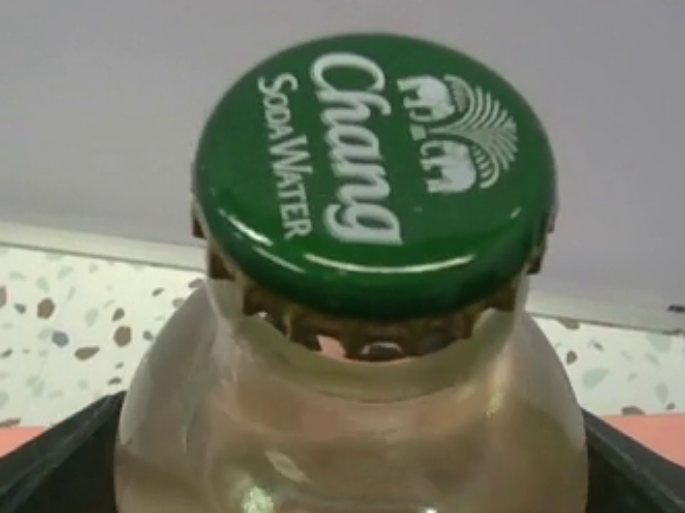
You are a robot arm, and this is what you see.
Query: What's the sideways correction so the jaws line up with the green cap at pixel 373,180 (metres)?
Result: 0.004 m to the right.
